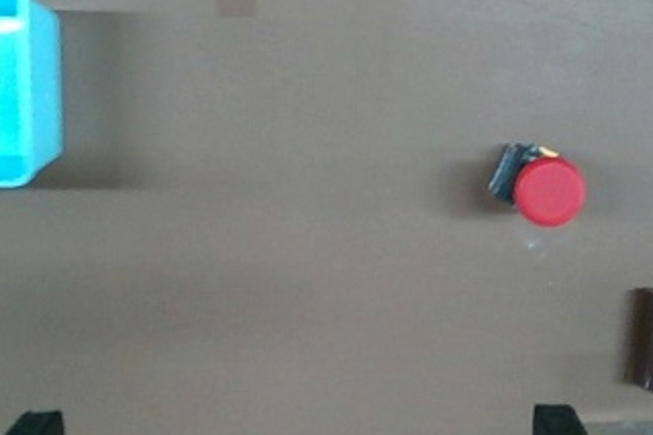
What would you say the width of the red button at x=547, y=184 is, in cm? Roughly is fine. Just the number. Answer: 4
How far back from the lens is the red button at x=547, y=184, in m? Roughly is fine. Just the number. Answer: 0.43
